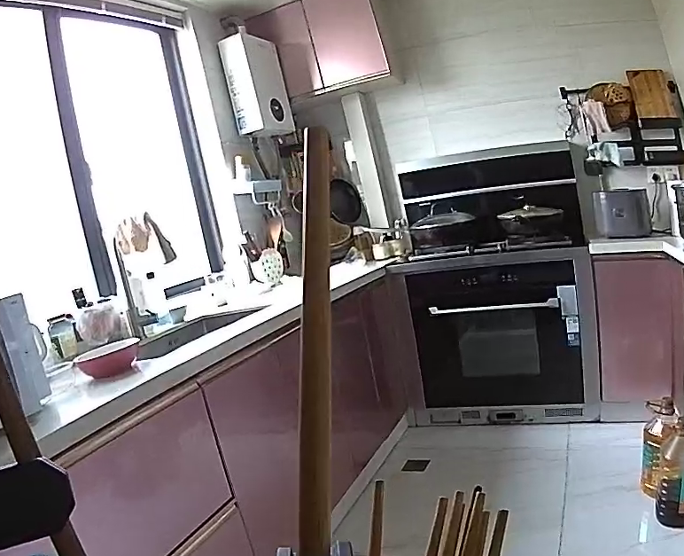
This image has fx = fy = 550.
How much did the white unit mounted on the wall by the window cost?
Can't tell from the photo

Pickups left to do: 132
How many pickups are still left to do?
There are 132 pickups left to do.

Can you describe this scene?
This is a kitchen with glossy pink cabinets, a pale tiled floor and a bright window above the sink side of the counter. A black oven with a cooktop stands against the far wall, with lidded pans on top. Several wooden sticks rise up in the foreground, and bottles stand on the floor at the right.

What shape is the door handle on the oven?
A long, straight bar

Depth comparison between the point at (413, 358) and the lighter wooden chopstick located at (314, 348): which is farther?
the point at (413, 358)

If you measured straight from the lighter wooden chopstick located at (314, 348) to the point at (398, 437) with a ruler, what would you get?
2.36 m

